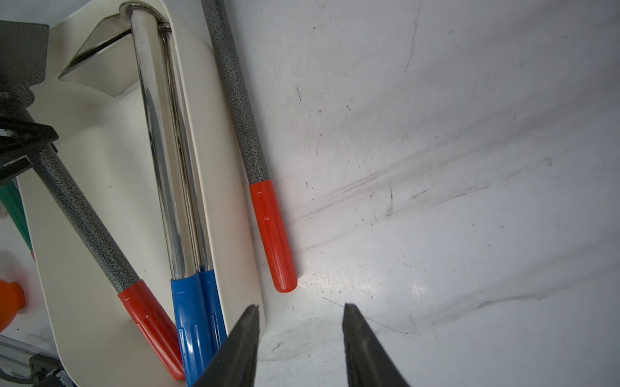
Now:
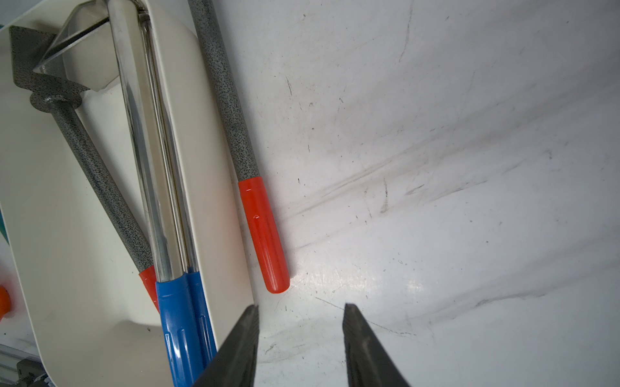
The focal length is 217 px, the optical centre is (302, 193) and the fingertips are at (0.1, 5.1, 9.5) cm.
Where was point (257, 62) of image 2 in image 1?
[269, 71]
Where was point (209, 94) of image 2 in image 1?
[223, 102]
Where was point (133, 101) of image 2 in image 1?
[153, 107]
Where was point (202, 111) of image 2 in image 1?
[216, 118]
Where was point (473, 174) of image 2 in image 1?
[475, 180]
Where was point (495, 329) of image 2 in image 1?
[497, 330]
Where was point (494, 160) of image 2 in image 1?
[496, 167]
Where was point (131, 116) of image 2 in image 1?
[150, 122]
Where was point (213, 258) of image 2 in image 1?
[225, 258]
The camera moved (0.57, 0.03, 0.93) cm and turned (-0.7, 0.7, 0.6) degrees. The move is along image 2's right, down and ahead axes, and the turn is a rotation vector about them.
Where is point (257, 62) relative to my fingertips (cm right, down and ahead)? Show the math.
Same point in image 1: (269, 71)
Lens distortion: small
Corrected for the turn = (269, 71) rotated by (0.7, -0.7, -0.6) degrees = (265, 68)
Disparity in x = 265 - 257 = 8 px, too small to triangulate
Depth by eye: about 21.7 cm
Right of the camera: about -4.4 cm
Down from the camera: about -12.2 cm
From the fingertips = (right, down, depth) - fingertips = (-4.4, -12.2, 21.7) - (0.1, 5.1, 9.5) = (-4.5, -17.3, 12.2) cm
Would the fingertips close on that exact spot? no
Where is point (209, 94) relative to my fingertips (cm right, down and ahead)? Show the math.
Same point in image 1: (223, 102)
Lens distortion: small
Corrected for the turn = (223, 102) rotated by (0.7, -0.7, -0.6) degrees = (219, 99)
Disparity in x = 219 - 209 = 10 px
Pixels from centre = 219 - 302 = -83 px
Depth = (focal length * move right - pixels from centre * move ahead) / disparity = (217 * 0.57 - (-83) * 0.93) / 10 = (123.69 - (-77.19)) / 10 = 200.88 / 10 = 20.1 cm
Right of the camera: about -8.6 cm
Down from the camera: about -8.5 cm
From the fingertips = (right, down, depth) - fingertips = (-8.6, -8.5, 20.1) - (0.1, 5.1, 9.5) = (-8.7, -13.6, 10.6) cm
Would the fingertips close on that exact spot? no
